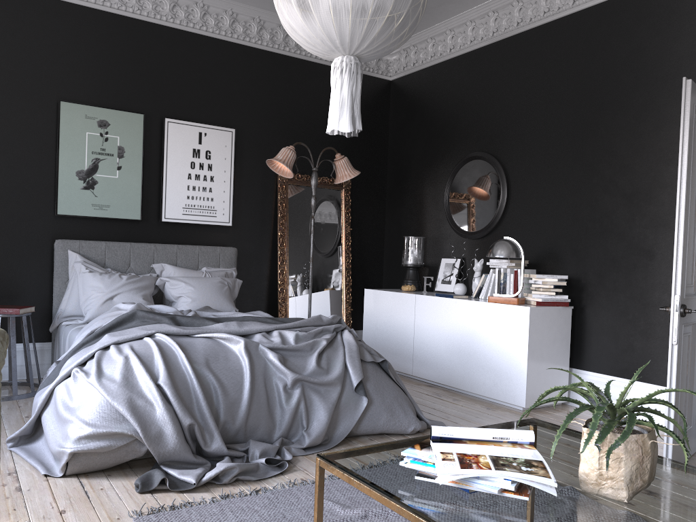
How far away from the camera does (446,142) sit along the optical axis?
6827mm

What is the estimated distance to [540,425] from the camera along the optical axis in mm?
2496

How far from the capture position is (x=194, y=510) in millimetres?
2845

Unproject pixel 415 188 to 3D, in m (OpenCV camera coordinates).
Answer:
(0.82, -1.02, 7.27)

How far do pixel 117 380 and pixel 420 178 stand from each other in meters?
4.71

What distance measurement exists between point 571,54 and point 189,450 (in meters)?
4.66

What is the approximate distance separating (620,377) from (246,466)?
331cm

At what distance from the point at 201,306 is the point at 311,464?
250 centimetres

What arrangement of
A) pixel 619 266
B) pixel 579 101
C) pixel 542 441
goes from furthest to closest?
pixel 579 101
pixel 619 266
pixel 542 441

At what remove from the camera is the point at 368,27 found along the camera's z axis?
284 cm

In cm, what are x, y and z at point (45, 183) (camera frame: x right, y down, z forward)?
(-281, -83, 560)

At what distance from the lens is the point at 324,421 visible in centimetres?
387

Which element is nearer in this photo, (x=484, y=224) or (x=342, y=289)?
(x=484, y=224)

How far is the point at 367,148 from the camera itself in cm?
756

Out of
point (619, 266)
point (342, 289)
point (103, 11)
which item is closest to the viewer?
point (619, 266)

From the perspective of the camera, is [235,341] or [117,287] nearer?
[235,341]

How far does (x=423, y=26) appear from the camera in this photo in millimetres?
6893

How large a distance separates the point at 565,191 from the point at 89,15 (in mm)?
4768

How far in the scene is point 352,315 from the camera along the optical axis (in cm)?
754

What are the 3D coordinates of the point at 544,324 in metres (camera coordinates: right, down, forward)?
(1.65, 0.43, 5.08)

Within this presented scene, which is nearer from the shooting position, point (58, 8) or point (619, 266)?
point (619, 266)

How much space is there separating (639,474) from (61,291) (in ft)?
17.1

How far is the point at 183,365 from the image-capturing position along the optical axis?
361cm
